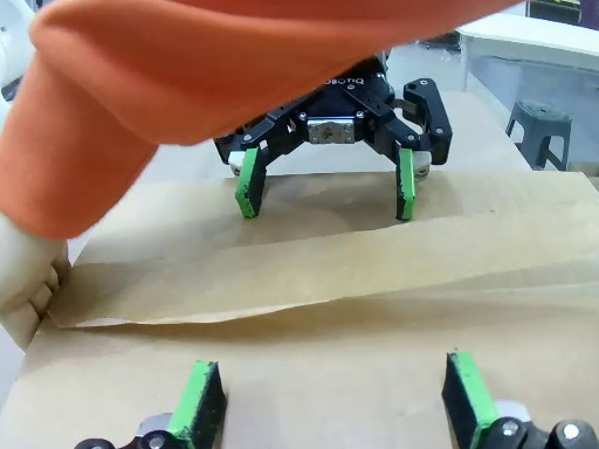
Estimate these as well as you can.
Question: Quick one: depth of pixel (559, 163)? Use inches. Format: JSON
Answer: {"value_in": 74.6}

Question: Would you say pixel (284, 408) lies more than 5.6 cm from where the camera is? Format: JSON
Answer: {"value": true}

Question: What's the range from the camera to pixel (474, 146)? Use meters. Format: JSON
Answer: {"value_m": 0.523}

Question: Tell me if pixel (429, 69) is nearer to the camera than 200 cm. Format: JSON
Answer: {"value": false}

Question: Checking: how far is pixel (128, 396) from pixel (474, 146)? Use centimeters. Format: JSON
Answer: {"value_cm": 51.1}

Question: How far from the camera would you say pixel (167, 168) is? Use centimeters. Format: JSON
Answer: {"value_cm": 53.8}

